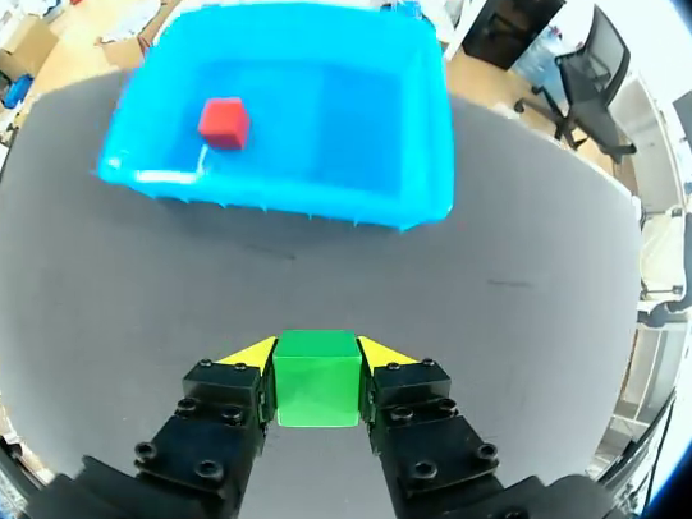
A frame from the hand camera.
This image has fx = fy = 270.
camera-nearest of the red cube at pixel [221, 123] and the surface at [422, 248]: the red cube at pixel [221, 123]
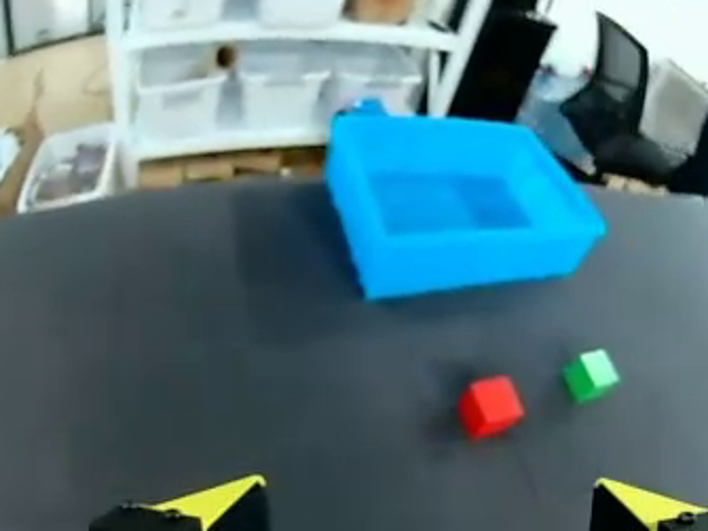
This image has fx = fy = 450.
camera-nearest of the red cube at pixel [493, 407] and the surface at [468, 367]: the red cube at pixel [493, 407]
